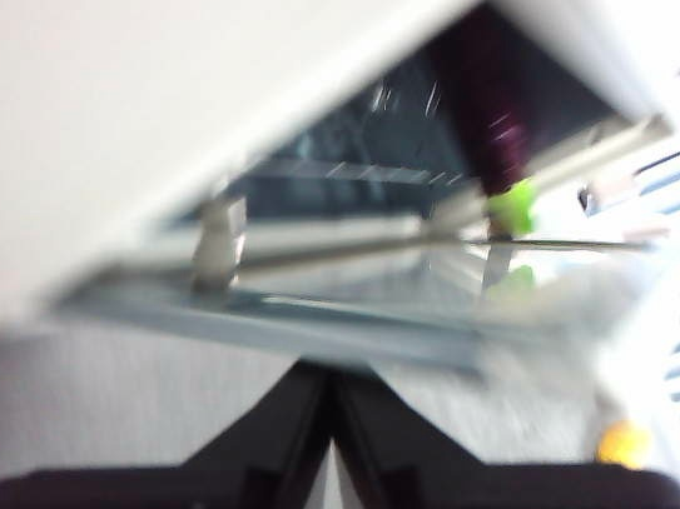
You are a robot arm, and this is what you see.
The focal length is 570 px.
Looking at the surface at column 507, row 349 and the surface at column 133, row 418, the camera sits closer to the surface at column 507, row 349.
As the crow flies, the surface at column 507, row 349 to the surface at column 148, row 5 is 13.8 centimeters.
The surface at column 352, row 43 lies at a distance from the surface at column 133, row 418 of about 19.1 centimeters.
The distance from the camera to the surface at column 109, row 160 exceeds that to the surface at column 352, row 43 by 2.7 centimeters.
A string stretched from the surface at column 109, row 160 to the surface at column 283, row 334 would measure 5.6 centimeters.
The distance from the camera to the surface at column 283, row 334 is 13.2 centimeters.
